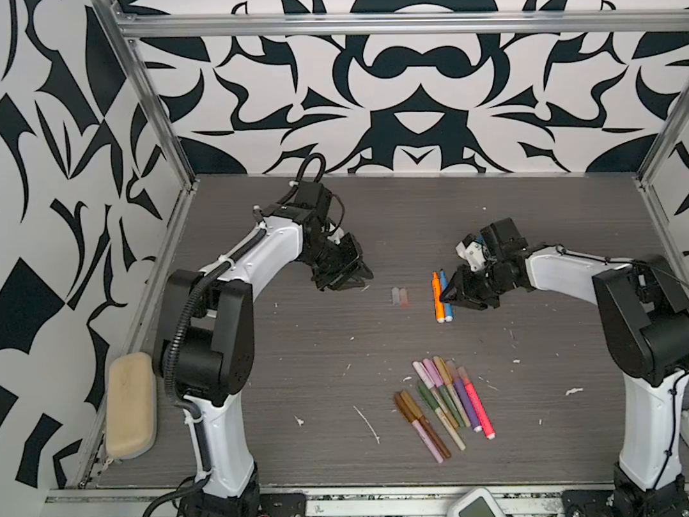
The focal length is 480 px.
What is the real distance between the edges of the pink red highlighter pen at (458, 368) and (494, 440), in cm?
13.4
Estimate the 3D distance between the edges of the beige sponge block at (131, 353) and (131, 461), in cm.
18.2
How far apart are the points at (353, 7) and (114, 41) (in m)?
0.48
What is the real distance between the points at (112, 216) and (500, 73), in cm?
86.1
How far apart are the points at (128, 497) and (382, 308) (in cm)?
53.0
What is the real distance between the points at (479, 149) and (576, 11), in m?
0.38
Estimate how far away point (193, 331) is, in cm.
53.6
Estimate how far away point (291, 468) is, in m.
0.81
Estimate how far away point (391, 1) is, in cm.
93.0
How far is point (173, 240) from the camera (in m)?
1.16
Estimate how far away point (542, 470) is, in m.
0.80
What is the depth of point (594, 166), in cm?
126.0
